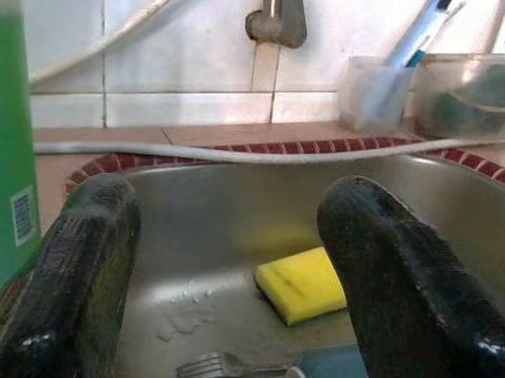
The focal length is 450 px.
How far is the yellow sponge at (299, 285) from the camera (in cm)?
45.7
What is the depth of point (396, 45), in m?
0.477
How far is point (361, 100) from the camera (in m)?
0.481
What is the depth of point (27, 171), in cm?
19.8
